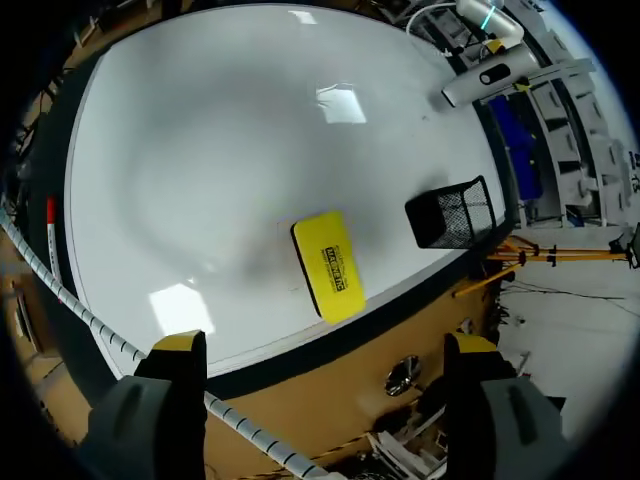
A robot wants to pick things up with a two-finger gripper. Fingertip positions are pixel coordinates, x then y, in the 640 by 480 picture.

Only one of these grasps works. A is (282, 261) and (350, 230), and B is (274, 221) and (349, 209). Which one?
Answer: A

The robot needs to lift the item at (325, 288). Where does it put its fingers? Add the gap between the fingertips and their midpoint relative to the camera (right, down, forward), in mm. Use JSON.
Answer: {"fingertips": [[287, 278], [355, 245]], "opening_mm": 84, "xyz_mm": [-2, 18, 222]}

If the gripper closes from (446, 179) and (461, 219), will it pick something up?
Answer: Yes

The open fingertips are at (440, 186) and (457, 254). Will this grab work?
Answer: Yes

